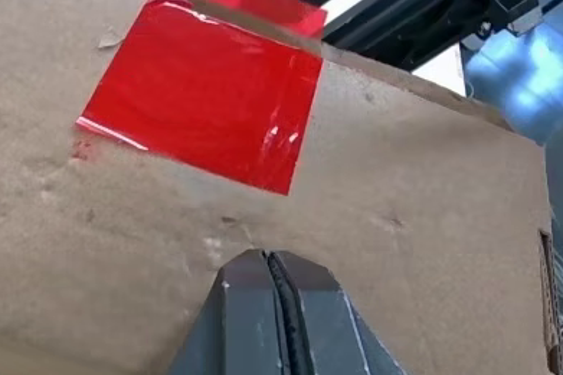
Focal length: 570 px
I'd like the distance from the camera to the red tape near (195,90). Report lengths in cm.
12.6

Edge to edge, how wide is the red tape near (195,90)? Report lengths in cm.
4.5

